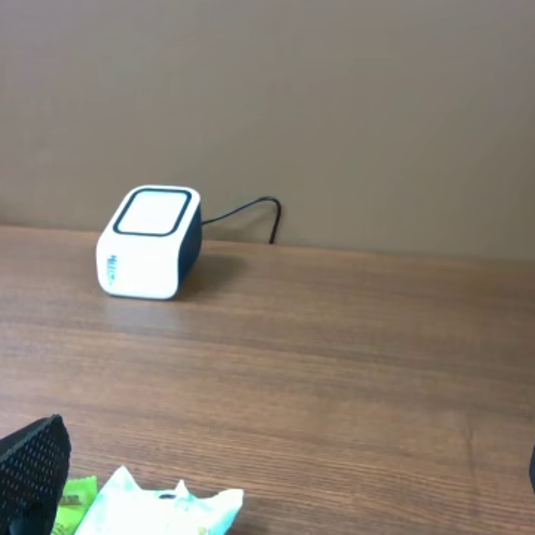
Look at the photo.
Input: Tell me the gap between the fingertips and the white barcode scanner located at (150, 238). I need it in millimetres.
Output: About 429 mm straight-line.
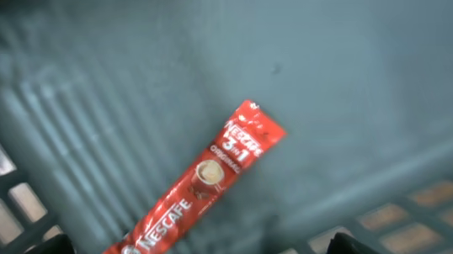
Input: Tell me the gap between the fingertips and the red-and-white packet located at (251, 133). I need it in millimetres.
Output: About 103 mm straight-line.
